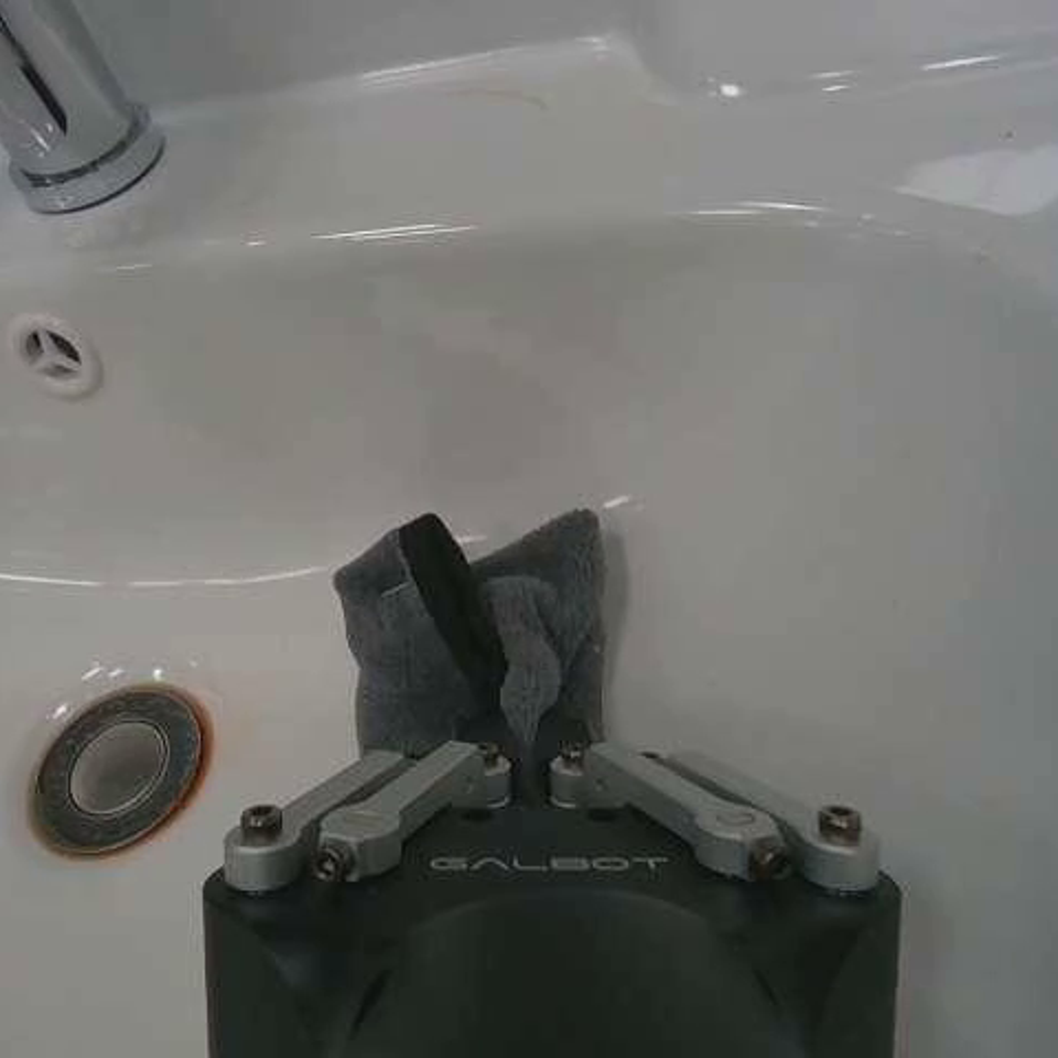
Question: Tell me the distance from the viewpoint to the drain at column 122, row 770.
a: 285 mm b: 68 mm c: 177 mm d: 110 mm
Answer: a

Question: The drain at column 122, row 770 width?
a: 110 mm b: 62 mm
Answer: b

